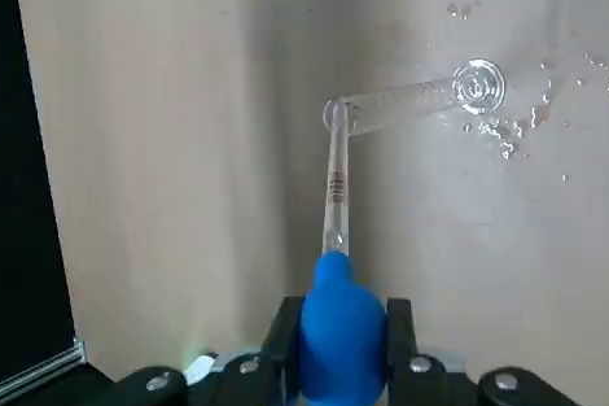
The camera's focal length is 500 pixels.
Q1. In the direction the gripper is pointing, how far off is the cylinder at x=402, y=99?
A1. 10.4 in

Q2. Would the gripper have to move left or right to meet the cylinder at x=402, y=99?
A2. Right

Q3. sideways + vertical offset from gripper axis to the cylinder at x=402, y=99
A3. Right 1.1 in, then up 2.5 in

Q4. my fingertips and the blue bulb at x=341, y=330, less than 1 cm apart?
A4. No

